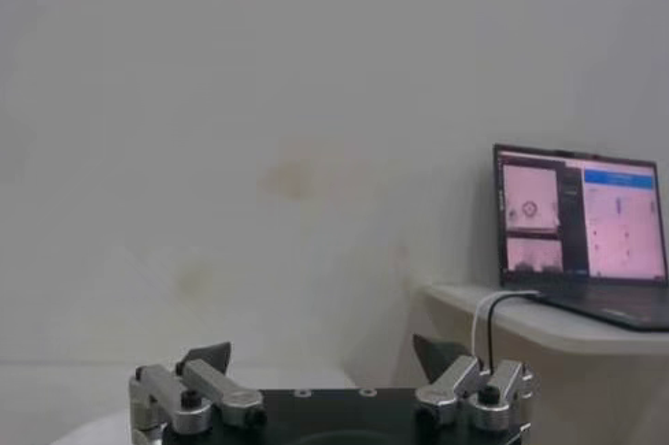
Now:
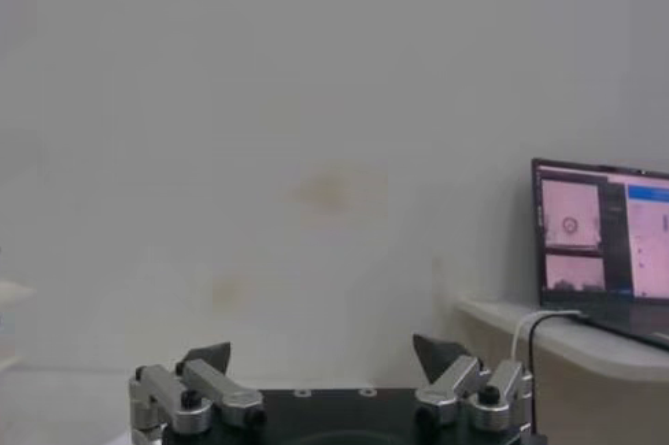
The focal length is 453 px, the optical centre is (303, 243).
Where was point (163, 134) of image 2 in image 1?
[126, 122]
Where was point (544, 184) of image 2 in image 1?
[506, 169]
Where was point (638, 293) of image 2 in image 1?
[593, 273]
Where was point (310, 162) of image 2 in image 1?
[276, 149]
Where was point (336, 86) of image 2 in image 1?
[301, 73]
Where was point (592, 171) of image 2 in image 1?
[551, 156]
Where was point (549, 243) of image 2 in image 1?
[509, 226]
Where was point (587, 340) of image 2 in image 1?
[543, 317]
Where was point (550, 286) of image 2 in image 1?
[511, 268]
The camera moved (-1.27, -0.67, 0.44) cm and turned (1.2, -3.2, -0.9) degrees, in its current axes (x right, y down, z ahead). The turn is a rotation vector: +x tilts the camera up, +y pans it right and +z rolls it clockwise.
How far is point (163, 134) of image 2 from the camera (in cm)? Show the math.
In image 1: (126, 122)
Lens distortion: small
Corrected for the turn = (126, 122) rotated by (-1.2, 3.2, 0.9) degrees = (157, 132)
Shift in x = 157 − 163 = -6 px, too small to triangulate
Depth ≈ 72.5 cm
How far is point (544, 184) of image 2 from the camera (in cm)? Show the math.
In image 1: (506, 169)
Lens distortion: small
Corrected for the turn = (506, 169) rotated by (-1.2, 3.2, 0.9) degrees = (538, 180)
Shift in x = 538 − 544 = -6 px, too small to triangulate
Depth ≈ 78.8 cm
